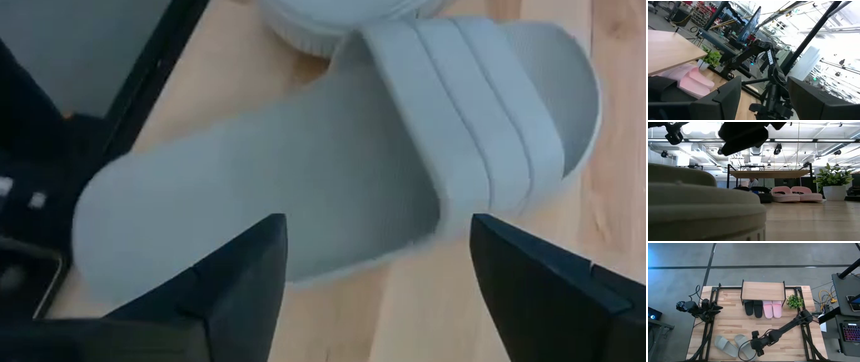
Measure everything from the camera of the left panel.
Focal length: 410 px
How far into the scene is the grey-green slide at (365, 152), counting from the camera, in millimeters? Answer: 186 mm
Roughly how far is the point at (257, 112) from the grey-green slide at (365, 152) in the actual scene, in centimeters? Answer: 5.8 cm
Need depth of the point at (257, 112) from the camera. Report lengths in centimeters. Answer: 20.2 cm
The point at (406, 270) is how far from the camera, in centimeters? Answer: 19.2 cm
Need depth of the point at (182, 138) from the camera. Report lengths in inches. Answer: 7.9 in
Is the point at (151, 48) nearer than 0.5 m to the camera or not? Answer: Yes
